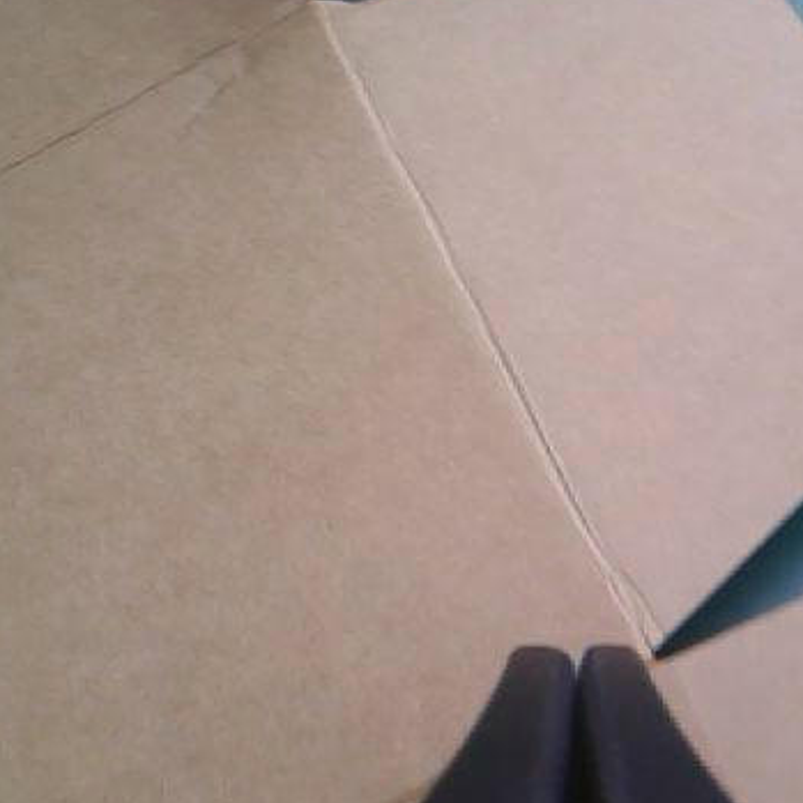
find the forward offset of the box at [104, 507] from the fingertips along the approach axis
In m, please. Leave out the unit.
=> 0.122
The box at [104, 507] on the left side of the tool?
=> yes
